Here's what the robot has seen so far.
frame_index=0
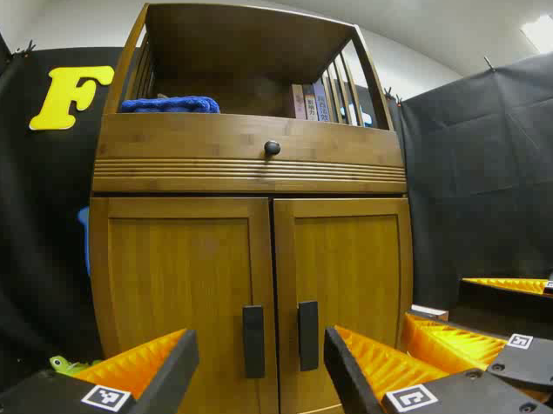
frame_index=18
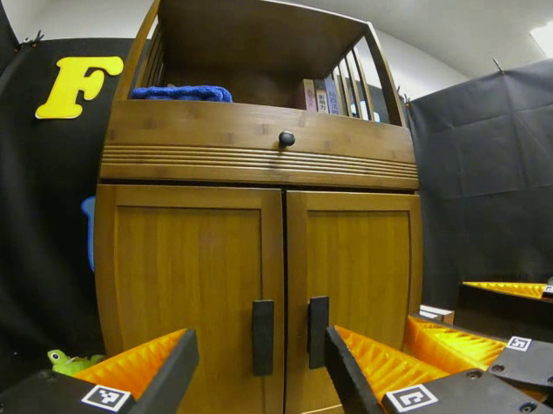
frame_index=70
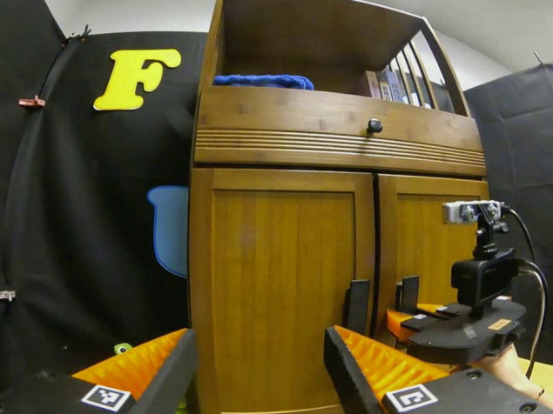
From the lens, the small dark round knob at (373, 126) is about 0.419 m away.
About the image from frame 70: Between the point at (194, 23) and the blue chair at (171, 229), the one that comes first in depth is the blue chair at (171, 229).
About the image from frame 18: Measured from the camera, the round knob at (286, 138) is 0.420 m away.
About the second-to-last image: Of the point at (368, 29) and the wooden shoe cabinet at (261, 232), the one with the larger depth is the point at (368, 29).
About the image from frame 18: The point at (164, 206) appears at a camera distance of 0.369 m.
